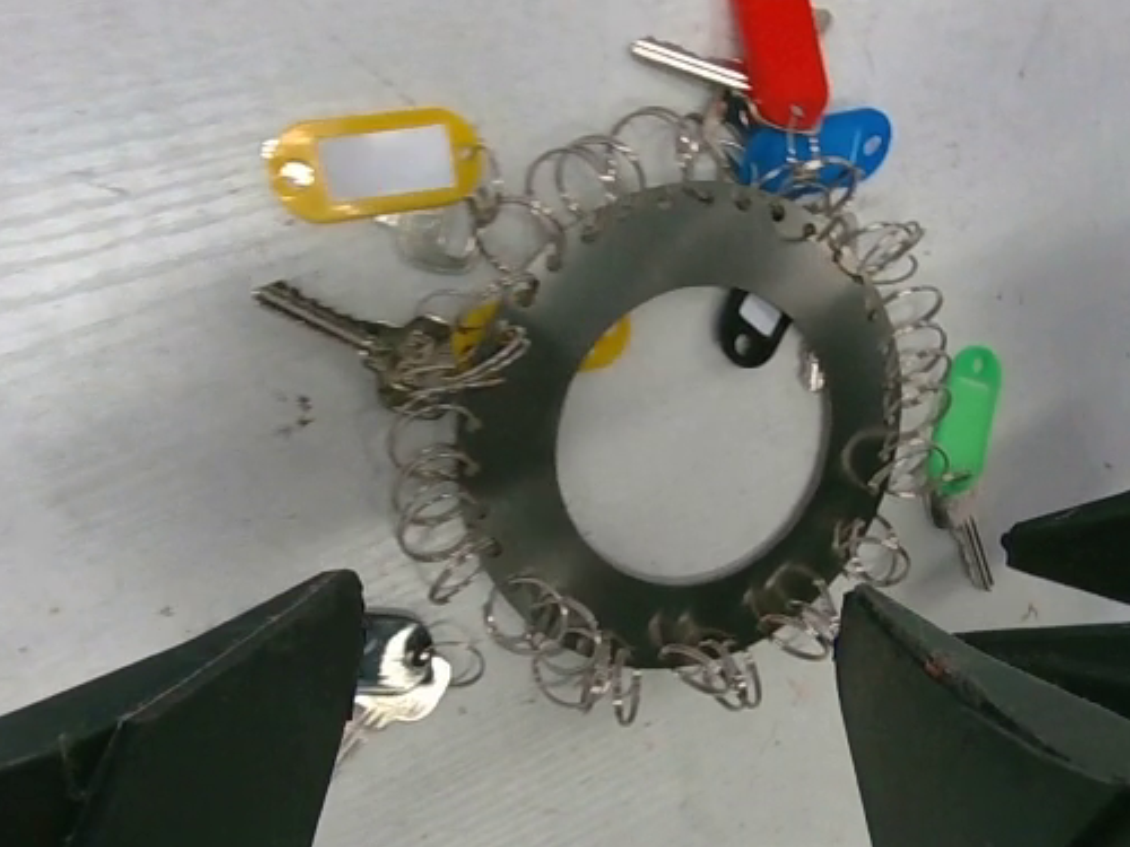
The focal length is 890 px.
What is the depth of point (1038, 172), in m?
0.286
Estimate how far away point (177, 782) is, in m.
0.090
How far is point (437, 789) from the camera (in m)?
0.251
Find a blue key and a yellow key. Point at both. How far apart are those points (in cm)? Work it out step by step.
Blue key: pixel (853, 136), depth ≈ 24.4 cm
Yellow key: pixel (401, 159), depth ≈ 21.0 cm
Difference in the image plane ≈ 11.8 cm
Depth difference = 24.4 − 21.0 = 3.4 cm
Distance = √(difference in the image plane² + depth difference²) = √(11.8² + 3.4²) = 12.3 cm
